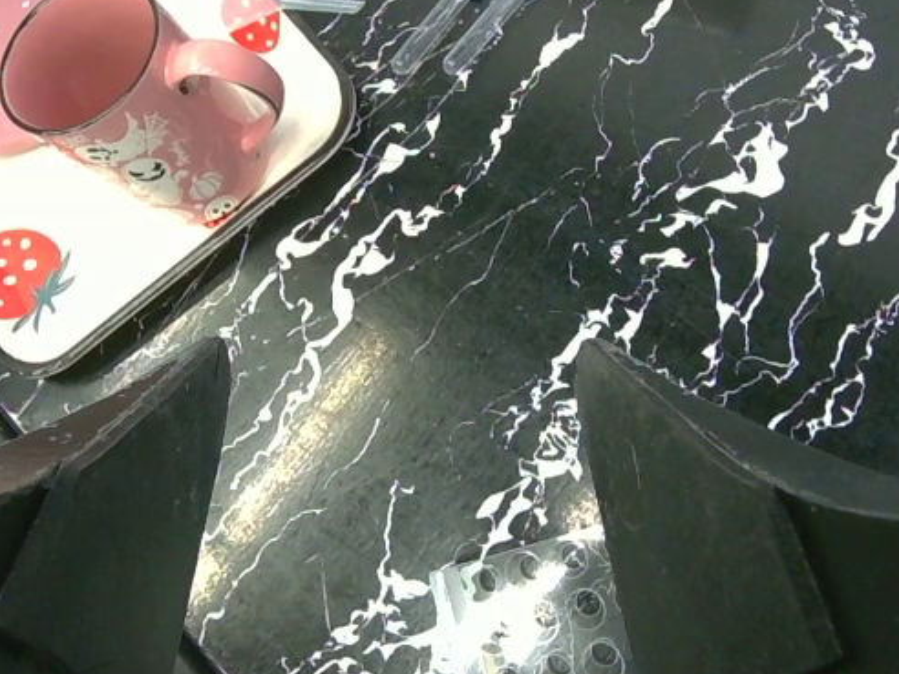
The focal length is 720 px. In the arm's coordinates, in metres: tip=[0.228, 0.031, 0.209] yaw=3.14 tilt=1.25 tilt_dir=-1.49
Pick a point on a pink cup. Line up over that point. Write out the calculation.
Pink cup: at (103, 77)
Going straight down, the gripper lands at: (515, 457)
Offset right in the picture ≈ -0.201 m
Offset up in the picture ≈ 0.198 m
Picture right, in the arm's axes = (cos(yaw), sin(yaw)) = (cos(3.14), sin(3.14)) = (-1.000, 0.002)
Picture up, in the arm's axes = (-sin(yaw), cos(yaw)) = (-0.002, -1.000)
Move = offset right × picture right + offset up × picture up = -0.201 × (-1.000, 0.002) + 0.198 × (-0.002, -1.000) = (0.201, -0.198) m
Target = tip + move = (0.228, 0.031) + (0.201, -0.198) = (0.429, -0.167) m
Length of the move = √(0.201² + (-0.198)²) = 0.282 m
Lined up already (within 0.02 m)? 0.282 ≥ 0.02, so no
